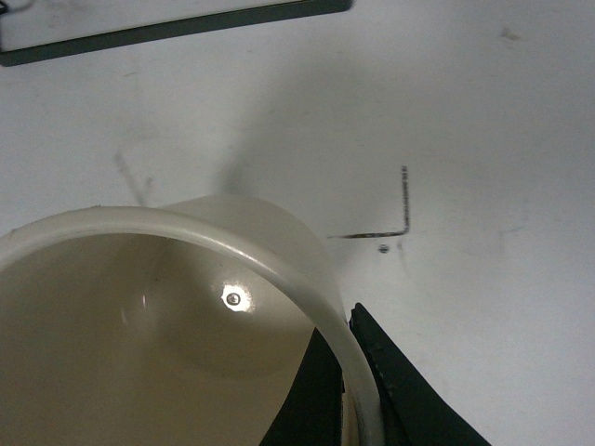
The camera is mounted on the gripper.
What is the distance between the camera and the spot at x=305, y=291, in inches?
2.5 in

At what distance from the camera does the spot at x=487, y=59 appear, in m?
0.178 m

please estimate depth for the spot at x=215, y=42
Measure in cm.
19.8 cm

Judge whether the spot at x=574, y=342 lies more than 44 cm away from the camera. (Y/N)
N

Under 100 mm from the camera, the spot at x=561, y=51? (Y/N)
N

